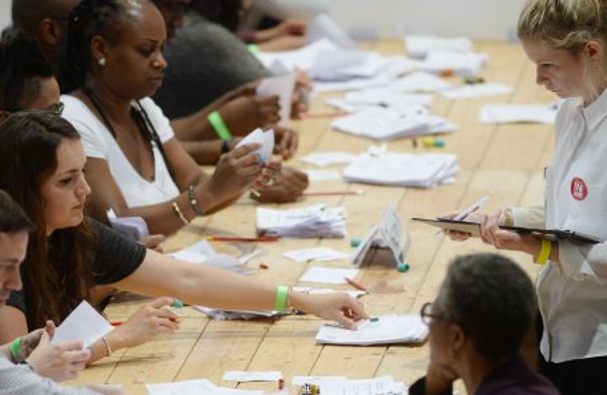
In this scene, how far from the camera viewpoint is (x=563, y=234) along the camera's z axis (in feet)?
22.2

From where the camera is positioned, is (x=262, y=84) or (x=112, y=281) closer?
(x=112, y=281)

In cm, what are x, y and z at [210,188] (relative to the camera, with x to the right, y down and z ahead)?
(-28, -3, 922)

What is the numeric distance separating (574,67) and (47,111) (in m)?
1.48

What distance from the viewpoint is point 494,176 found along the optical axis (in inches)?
420

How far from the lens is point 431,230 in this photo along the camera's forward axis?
9.60 m

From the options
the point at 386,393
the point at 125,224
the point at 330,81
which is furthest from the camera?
the point at 330,81

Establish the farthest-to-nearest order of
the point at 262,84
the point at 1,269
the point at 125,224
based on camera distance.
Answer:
the point at 262,84 > the point at 125,224 > the point at 1,269

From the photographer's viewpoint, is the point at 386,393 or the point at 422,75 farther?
the point at 422,75

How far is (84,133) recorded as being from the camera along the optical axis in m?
8.86

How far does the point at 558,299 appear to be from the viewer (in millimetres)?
7050

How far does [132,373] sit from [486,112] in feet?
16.3

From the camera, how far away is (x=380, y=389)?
281 inches

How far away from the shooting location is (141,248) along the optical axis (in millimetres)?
8137

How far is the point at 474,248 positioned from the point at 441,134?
2.41 meters

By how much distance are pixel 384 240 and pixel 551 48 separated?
7.51 ft

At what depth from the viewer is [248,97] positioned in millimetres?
11268

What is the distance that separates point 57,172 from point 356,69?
6317mm

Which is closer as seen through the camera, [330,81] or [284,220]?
[284,220]

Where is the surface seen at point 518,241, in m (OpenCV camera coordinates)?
(0.50, 0.10, 6.96)

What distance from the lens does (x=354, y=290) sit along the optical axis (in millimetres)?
8609

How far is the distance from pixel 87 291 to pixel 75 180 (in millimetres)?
515

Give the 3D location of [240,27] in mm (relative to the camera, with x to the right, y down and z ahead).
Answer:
(-320, -863, 15162)
